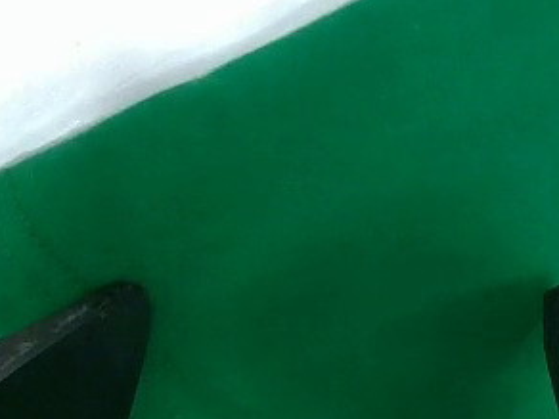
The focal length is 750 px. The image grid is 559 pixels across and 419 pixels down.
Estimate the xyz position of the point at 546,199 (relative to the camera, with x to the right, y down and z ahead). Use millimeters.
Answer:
(53, -2, 143)

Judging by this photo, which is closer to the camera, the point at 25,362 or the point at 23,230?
the point at 25,362

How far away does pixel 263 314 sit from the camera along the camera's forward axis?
15.4cm

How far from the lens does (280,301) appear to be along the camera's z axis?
0.502ft

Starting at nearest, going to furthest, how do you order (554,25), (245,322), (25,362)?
(25,362) < (554,25) < (245,322)

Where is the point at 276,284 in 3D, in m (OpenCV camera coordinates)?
(0.000, 0.015, 0.152)

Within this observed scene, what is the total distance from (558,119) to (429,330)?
1.96 inches

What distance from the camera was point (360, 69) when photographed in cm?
13.9

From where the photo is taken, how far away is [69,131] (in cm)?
14.8

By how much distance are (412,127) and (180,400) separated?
7.5 cm

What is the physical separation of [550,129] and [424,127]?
0.080 ft

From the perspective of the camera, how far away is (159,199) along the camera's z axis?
149 millimetres

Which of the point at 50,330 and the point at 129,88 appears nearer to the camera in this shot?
the point at 50,330

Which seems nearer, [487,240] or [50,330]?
[50,330]

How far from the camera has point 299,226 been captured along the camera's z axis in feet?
0.49

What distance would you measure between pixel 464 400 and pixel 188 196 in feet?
0.24

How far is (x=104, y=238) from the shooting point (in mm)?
152

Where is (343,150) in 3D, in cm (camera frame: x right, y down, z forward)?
(1.2, -1.1, 14.3)

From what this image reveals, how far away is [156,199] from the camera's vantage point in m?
0.15

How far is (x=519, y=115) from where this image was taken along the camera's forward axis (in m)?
0.14

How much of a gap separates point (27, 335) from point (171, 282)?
4.2 centimetres

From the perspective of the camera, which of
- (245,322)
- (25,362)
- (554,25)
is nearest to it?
(25,362)

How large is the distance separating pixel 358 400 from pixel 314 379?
11 millimetres
